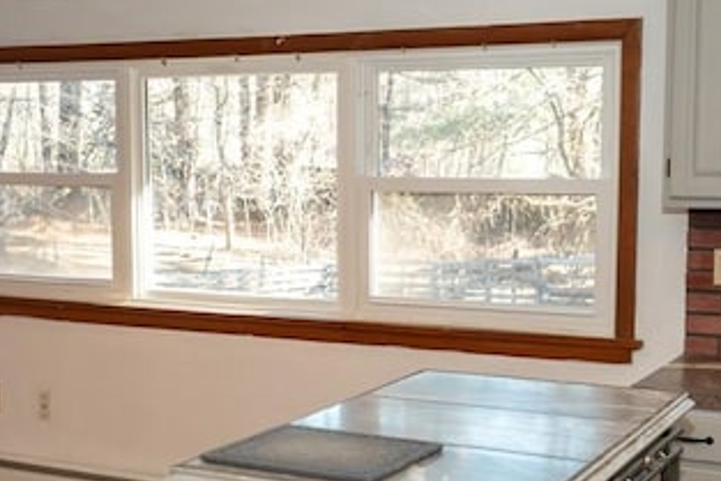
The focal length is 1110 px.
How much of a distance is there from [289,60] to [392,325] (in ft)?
3.27

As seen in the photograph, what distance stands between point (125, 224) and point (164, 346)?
1.60 feet

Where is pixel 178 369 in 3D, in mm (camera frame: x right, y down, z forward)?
(-682, 488, 4263)

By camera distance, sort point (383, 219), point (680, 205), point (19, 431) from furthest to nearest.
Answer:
point (19, 431) > point (383, 219) > point (680, 205)

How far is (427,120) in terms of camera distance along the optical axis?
377cm

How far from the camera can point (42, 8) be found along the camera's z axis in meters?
4.47

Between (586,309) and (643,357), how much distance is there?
0.81ft

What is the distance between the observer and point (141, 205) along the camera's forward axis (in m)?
4.32

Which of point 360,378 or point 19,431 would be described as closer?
point 360,378

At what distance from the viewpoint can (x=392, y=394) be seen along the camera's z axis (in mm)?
2299

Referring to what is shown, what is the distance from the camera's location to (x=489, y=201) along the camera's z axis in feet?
12.1

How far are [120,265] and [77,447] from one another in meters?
0.78

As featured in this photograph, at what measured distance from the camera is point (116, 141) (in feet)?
14.3

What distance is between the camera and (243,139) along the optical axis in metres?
4.11

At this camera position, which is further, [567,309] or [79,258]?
[79,258]

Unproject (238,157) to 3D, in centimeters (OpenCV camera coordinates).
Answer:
(-44, -30, 413)

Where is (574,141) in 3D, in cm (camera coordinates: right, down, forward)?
(69, -32, 354)

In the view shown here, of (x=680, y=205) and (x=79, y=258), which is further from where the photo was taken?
(x=79, y=258)

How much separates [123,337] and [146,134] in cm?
78

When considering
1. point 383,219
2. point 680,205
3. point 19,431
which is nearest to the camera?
point 680,205

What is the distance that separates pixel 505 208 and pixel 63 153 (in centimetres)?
188

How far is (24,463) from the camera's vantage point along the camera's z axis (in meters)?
4.62

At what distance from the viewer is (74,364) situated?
4.52m
